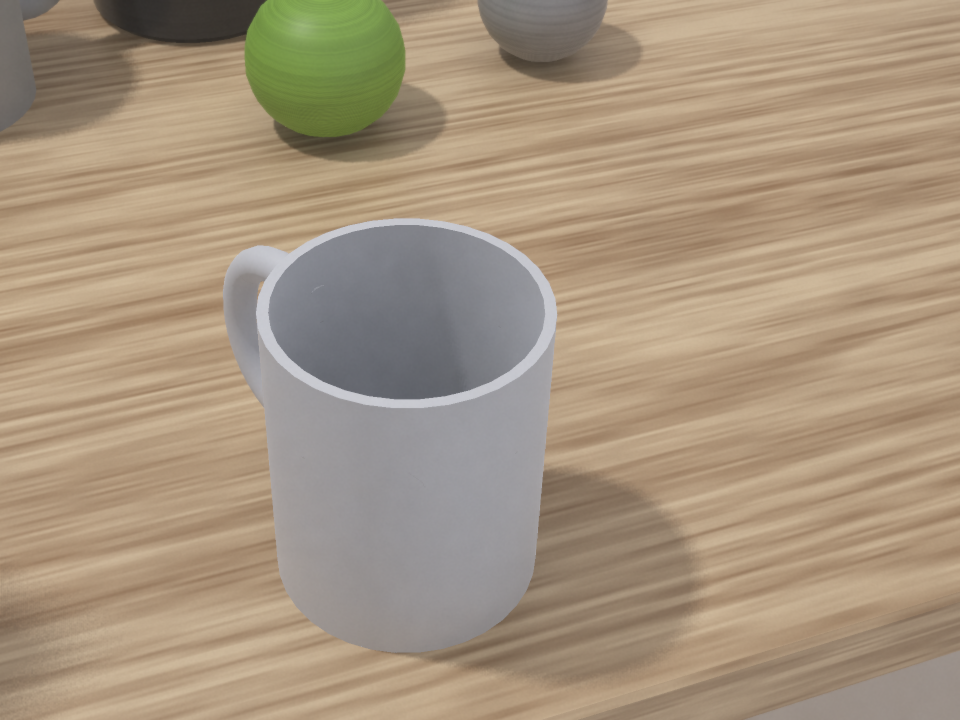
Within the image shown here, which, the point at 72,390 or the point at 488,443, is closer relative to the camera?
the point at 488,443

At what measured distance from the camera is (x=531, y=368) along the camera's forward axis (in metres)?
0.347

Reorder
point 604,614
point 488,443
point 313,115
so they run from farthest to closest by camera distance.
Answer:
point 313,115 → point 604,614 → point 488,443

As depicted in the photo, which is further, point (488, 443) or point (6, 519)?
point (6, 519)

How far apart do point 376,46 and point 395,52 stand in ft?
0.038

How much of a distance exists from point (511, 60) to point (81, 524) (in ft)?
1.016

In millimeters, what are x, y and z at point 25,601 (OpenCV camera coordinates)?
(-127, 67, 403)

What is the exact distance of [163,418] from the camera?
0.460 m

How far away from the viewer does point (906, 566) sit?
0.424 m

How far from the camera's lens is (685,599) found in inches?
16.21

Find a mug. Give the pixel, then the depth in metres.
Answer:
(399, 476), 0.349 metres

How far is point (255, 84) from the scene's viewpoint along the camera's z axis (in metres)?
0.564

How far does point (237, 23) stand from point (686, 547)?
33.9cm

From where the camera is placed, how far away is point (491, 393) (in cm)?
34.0

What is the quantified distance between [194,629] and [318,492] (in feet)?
0.218

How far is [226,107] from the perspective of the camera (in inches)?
23.70

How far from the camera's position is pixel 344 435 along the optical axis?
0.343 meters

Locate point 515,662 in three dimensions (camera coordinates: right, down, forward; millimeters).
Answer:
(10, 82, 393)
